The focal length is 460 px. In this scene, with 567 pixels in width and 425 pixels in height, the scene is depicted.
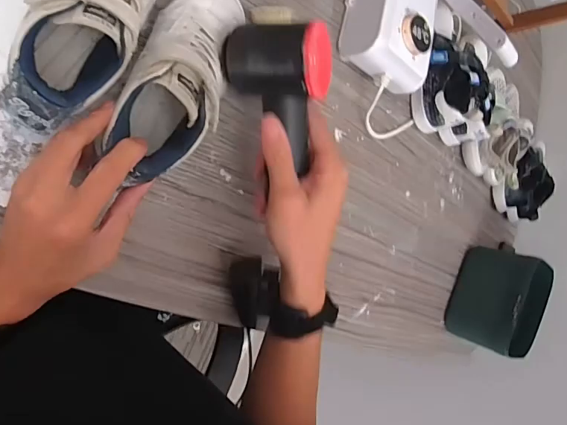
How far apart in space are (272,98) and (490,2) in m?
0.521

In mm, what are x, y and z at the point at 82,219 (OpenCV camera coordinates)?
(-118, 6, 251)

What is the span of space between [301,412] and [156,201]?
25.0cm

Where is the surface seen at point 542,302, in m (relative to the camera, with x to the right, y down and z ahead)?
(0.472, 0.166, 0.707)

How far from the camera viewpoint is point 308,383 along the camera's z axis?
0.421 meters

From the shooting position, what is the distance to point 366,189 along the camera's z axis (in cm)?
54.3

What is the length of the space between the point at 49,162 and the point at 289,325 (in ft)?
0.784

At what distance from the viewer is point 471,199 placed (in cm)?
72.9

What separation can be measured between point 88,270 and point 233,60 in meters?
0.185

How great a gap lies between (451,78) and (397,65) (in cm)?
11.5

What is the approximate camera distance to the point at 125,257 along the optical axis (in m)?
0.367

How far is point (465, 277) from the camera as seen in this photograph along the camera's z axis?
28.20 inches

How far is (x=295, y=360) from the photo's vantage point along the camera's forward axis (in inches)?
15.65

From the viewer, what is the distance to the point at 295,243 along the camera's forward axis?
0.350 m

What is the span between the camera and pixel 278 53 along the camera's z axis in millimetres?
310

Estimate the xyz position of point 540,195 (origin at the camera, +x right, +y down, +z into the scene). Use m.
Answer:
(0.520, -0.015, 0.805)

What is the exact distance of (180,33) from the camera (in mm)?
306
